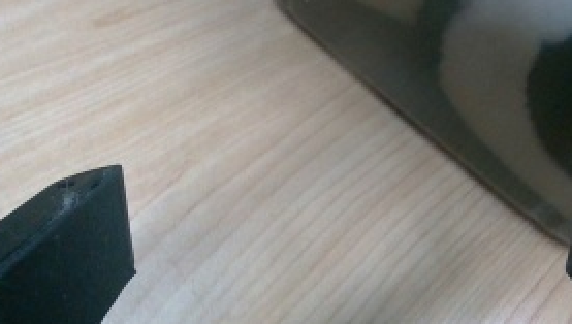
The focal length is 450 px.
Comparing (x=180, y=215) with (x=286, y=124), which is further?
(x=286, y=124)

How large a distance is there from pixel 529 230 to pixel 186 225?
128mm

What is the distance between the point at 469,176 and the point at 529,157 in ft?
0.11

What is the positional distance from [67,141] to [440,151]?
0.488 ft

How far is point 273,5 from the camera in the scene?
0.746ft

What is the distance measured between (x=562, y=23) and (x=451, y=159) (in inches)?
2.99

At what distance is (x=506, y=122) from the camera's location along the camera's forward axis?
14.6 cm

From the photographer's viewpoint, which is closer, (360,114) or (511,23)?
(511,23)

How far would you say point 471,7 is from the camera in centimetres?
13.4

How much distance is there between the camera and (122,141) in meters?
0.18

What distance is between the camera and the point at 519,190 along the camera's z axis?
159 mm

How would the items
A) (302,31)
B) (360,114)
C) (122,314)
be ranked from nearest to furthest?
(122,314)
(360,114)
(302,31)

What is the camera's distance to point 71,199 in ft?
0.25

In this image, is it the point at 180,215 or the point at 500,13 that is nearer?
the point at 500,13

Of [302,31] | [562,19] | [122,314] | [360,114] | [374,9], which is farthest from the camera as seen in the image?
[302,31]

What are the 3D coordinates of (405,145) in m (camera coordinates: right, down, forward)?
(0.050, -0.007, 0.184)

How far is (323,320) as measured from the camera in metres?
0.14

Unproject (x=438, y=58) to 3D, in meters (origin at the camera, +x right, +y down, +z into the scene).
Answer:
(0.054, -0.036, 0.155)

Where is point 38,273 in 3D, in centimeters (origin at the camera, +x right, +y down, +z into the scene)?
(-3.6, 1.6, 6.6)

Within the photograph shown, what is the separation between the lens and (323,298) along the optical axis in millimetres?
149

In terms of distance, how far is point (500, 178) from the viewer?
0.16m

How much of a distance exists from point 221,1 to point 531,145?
15.8cm

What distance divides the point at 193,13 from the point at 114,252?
160mm
